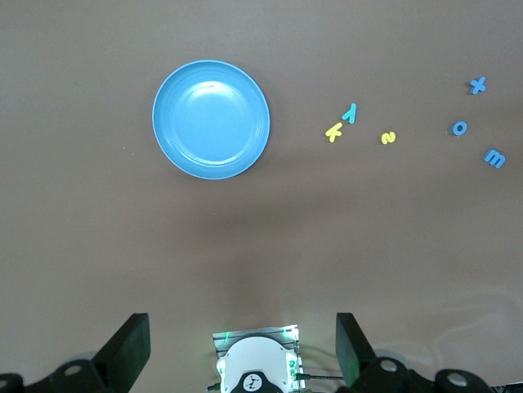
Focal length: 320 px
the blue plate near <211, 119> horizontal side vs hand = left
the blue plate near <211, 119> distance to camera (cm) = 55.0
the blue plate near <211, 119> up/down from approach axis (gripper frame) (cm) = up: 16.8
